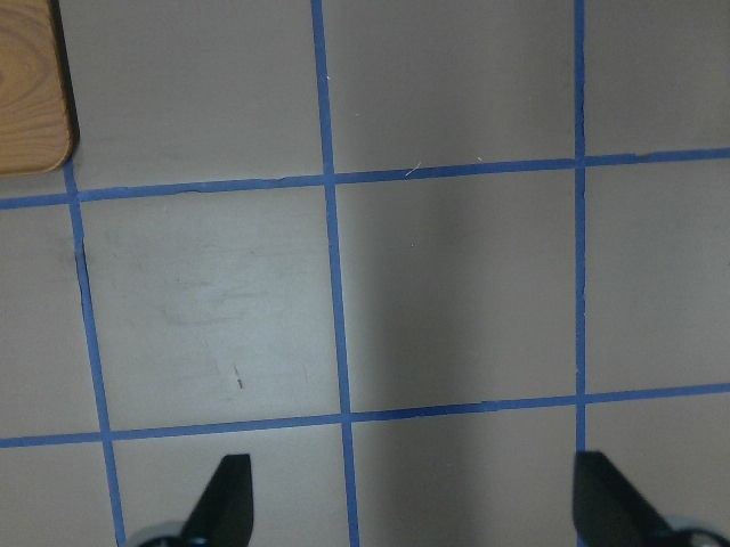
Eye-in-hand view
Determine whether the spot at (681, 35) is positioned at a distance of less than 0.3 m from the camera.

no

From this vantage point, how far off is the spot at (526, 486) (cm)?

55.0 cm

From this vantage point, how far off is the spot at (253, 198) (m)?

0.500 m

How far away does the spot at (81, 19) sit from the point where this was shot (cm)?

47.2 cm

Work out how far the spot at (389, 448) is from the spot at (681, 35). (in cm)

48.7 cm

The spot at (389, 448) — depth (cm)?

53.9 cm

